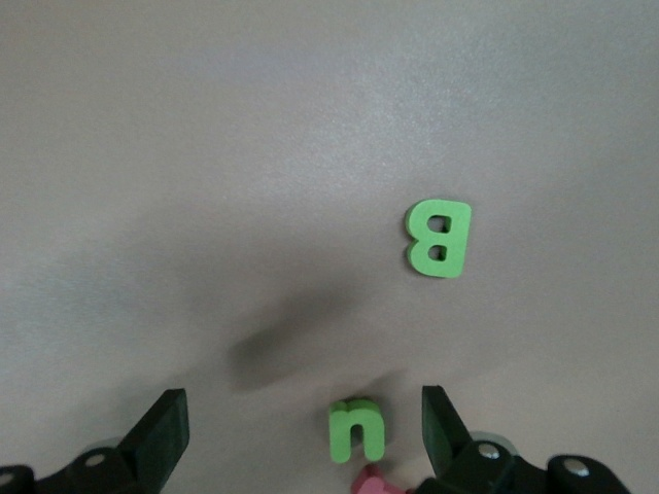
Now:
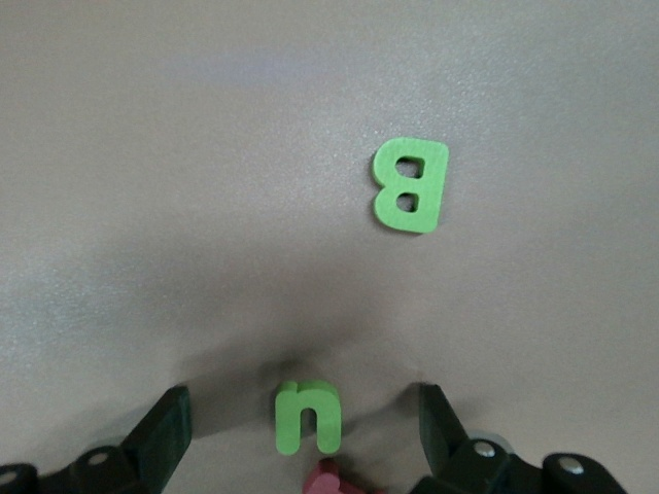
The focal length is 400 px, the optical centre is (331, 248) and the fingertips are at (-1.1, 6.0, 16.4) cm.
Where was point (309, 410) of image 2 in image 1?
[358, 426]
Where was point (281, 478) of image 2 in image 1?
[334, 481]
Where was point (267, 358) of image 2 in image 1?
[319, 382]
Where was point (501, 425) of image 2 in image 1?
[512, 431]
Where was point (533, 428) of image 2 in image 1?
[543, 434]
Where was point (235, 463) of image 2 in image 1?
[295, 470]
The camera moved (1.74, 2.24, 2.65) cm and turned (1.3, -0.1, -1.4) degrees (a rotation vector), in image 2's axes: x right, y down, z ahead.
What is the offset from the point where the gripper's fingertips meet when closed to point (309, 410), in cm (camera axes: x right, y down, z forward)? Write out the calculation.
Same point in image 1: (358, 426)
Lens distortion: small
Corrected for the turn = (358, 426) rotated by (-1.3, 0.1, 1.4) degrees = (354, 438)
Disparity in x = 354 - 309 = 45 px
Pixels from centre = 354 - 331 = 23 px
Depth = (focal length * move right - pixels from centre * move ahead) / disparity = (400 * 1.74 - 23 * 2.65) / 45 = (696 - 60.95) / 45 = 635.05 / 45 = 14.1 cm
Right of the camera = (x - centre x) * depth / focal length = (309 - 331) * 14.1 / 400 = -0.8 cm
Down from the camera = (y - centre y) * depth / focal length = (410 - 248) * 14.1 / 400 = 5.7 cm
Offset = (right, down, depth) - fingertips = (-0.8, 5.7, 14.1) - (-1.1, 6.0, 16.4) = (0.3, -0.3, -2.3) cm
Between the fingers? yes
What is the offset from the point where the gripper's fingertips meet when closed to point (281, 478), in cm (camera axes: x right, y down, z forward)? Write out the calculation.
Same point in image 1: (334, 481)
Lens distortion: small
Corrected for the turn = (334, 481) rotated by (-1.3, 0.1, 1.4) degrees = (329, 493)
Disparity in x = 329 - 281 = 48 px
Pixels from centre = 329 - 331 = -2 px
Depth = (focal length * move right - pixels from centre * move ahead) / disparity = (400 * 1.74 - (-2) * 2.65) / 48 = (696 - (-5.3)) / 48 = 701.3 / 48 = 14.6 cm
Right of the camera = (x - centre x) * depth / focal length = (281 - 331) * 14.6 / 400 = -1.8 cm
Down from the camera = (y - centre y) * depth / focal length = (478 - 248) * 14.6 / 400 = 8.4 cm
Offset = (right, down, depth) - fingertips = (-1.8, 8.4, 14.6) - (-1.1, 6.0, 16.4) = (-0.7, 2.4, -1.8) cm
Between the fingers? no
